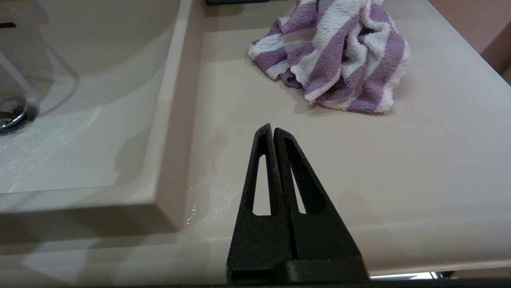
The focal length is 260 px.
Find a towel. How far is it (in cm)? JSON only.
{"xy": [335, 63], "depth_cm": 23.9}
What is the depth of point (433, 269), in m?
0.19
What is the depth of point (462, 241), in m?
0.19
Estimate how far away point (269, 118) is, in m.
0.28
